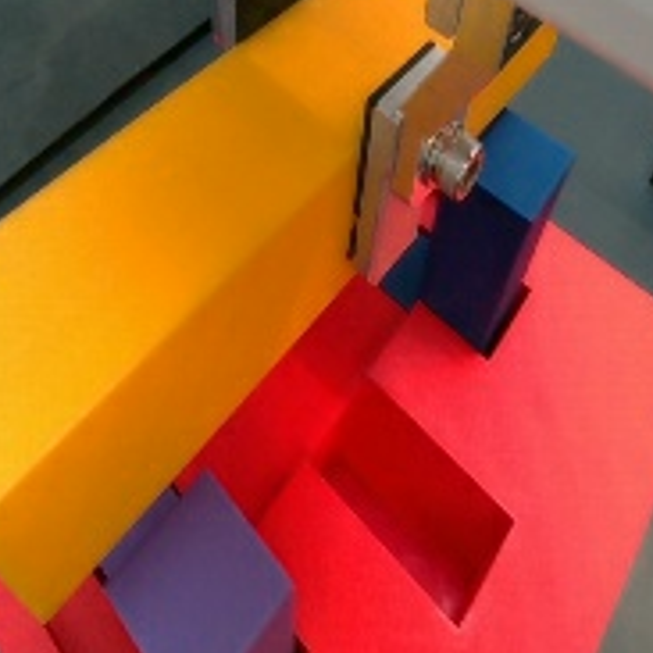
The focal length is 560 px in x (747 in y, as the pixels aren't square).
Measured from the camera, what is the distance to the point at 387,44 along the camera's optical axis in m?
0.130

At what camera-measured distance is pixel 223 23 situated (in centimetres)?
12.6

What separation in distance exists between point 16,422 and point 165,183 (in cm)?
4.3

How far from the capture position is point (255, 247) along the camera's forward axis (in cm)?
10.1

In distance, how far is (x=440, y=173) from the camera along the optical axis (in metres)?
0.110

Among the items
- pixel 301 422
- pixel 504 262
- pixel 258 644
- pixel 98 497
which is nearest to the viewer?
pixel 98 497

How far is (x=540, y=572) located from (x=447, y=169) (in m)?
0.117

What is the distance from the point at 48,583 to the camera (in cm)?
9.5

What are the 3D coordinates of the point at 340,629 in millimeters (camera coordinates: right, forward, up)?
(4, 171, -68)

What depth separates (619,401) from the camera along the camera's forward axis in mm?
210

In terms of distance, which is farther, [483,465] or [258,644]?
[483,465]

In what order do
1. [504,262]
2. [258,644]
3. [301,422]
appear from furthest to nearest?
[301,422] → [504,262] → [258,644]

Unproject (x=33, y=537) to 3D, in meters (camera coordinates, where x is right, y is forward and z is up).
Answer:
(-0.047, 0.086, -0.025)

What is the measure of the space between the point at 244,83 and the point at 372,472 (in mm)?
149

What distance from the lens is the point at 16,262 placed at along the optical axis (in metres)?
0.096

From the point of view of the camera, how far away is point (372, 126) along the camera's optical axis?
107 millimetres

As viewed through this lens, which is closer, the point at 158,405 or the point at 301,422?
the point at 158,405

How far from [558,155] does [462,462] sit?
82mm

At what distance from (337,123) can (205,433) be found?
5.7 centimetres

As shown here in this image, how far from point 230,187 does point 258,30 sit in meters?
0.040

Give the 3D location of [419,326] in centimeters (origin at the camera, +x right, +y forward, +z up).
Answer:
(3.5, 21.9, 0.0)

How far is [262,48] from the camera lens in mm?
127
